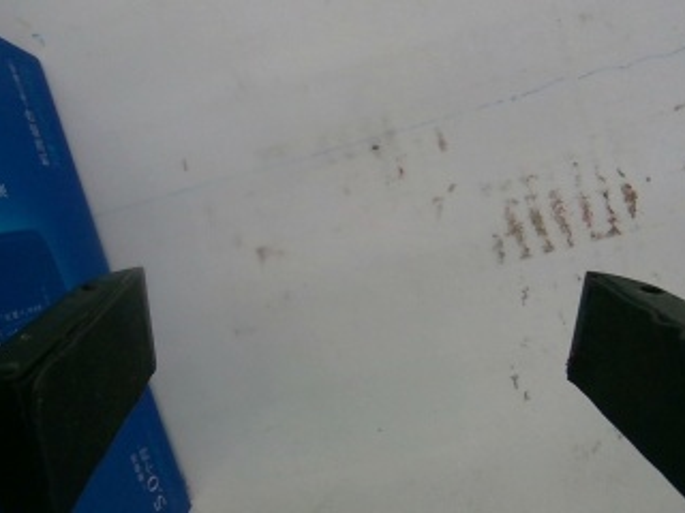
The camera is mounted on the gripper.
In camera coordinates, the spot at pixel (484,184) has a depth of 230 mm.
The actual distance between the spot at pixel (369,405) and the spot at pixel (337,464) is close to 38 mm.
In this image, the depth of the spot at pixel (369,405) is roughly 242 mm.
The spot at pixel (501,45) lies at roughly 223 mm from the camera.
The 3D distance between the spot at pixel (255,135) and the spot at pixel (484,184) comes to 114 mm.
The camera's distance to the spot at pixel (255,135) comes out to 226 mm.
